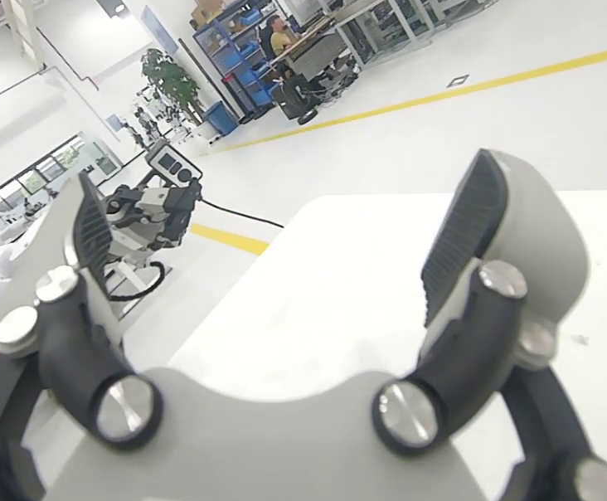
(1) Which is the more faraway one, point (483,255) or point (296,209)?
Solution: Point (296,209) lies farther out.
(2) Say which is nearer to the lens: point (467,376) or point (63,31).
Solution: Point (467,376) is closest.
(3) If I'm looking through this camera, how far away is point (359,108) in m?
Solution: It's about 3.19 meters away.
